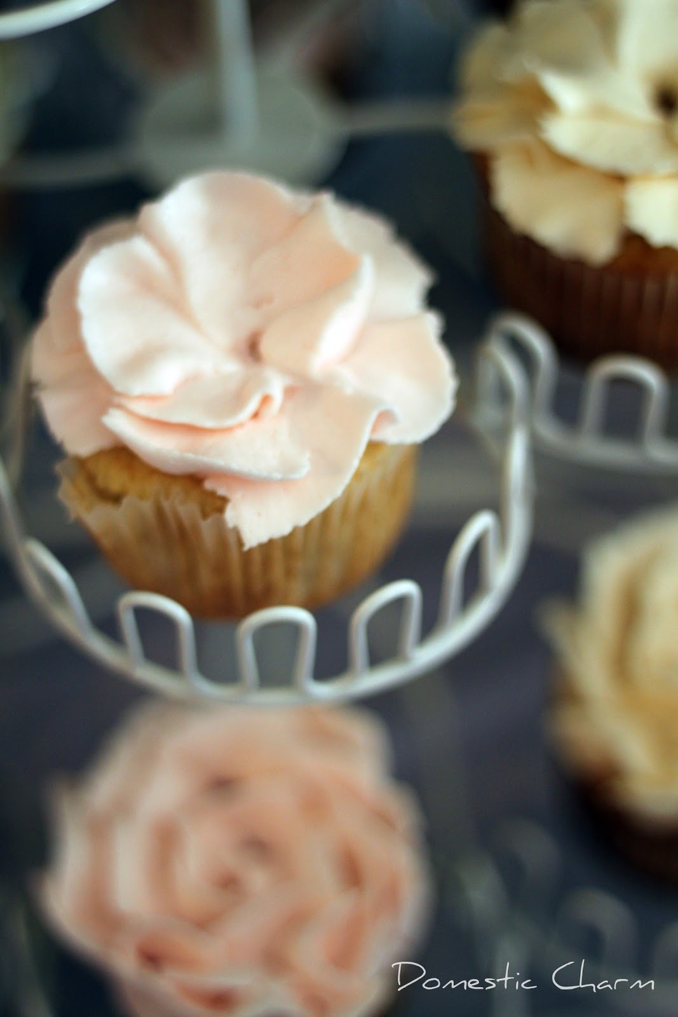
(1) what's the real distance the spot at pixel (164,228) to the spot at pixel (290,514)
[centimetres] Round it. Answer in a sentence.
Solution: From the spot at pixel (164,228) to the spot at pixel (290,514) it is 6 cm.
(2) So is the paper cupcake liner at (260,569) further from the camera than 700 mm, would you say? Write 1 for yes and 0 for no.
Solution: 0
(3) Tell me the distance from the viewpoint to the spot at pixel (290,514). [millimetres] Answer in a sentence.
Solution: The spot at pixel (290,514) is at a depth of 290 mm.
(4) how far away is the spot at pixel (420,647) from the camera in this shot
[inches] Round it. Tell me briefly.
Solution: The spot at pixel (420,647) sits 13 in from the camera.
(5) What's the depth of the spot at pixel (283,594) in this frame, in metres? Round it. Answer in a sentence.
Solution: From where the picture was taken, the spot at pixel (283,594) is about 0.32 m away.
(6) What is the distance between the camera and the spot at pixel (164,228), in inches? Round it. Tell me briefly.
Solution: The spot at pixel (164,228) sits 12 in from the camera.
